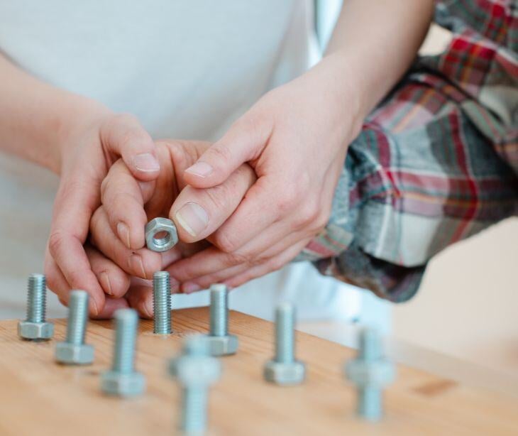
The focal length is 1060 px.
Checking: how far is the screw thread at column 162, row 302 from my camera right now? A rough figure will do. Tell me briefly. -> 0.58 m.
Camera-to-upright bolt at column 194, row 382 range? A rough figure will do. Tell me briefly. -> The depth is 0.41 m.
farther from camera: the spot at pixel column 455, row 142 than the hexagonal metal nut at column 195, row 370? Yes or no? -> yes
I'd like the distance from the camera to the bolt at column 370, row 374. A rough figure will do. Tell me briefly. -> I'd say 0.43 m.
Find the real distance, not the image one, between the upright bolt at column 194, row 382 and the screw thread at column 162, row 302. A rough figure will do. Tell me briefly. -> Close to 0.17 m.
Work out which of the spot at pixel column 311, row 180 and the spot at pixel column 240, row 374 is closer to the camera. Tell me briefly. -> the spot at pixel column 240, row 374
